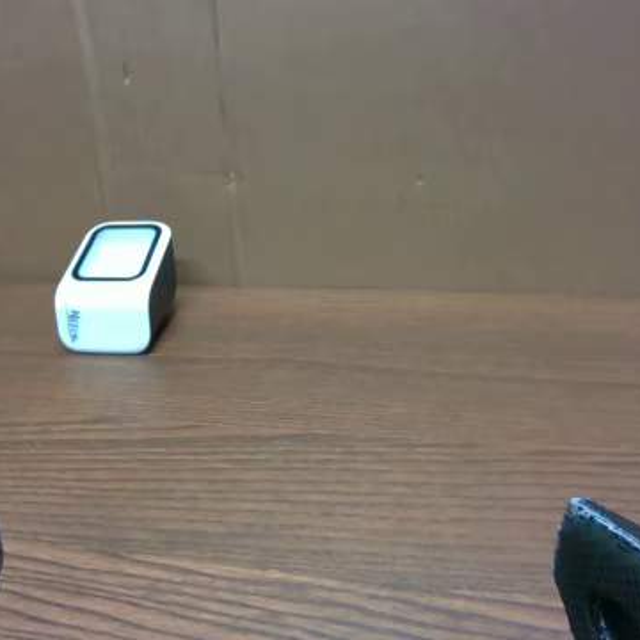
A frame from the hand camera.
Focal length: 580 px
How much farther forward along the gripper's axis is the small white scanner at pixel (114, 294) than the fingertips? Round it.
I'd say 40 cm.

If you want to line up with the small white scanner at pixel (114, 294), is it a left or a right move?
Left!

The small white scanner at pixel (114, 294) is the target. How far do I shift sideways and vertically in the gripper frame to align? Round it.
You'd move 14 cm left and 12 cm down.

